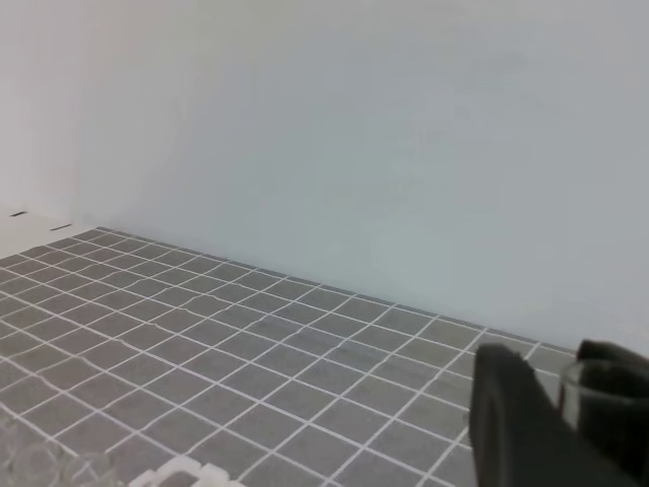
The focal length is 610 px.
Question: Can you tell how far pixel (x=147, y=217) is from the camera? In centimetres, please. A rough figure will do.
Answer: 86cm

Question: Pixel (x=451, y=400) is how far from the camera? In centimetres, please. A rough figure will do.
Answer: 47cm

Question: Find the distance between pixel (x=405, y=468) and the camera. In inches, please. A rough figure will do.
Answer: 16in

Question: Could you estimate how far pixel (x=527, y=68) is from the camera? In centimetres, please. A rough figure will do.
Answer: 49cm

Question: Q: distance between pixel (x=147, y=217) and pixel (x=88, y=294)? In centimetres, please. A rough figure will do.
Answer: 20cm

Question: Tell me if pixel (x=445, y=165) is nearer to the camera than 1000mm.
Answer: yes

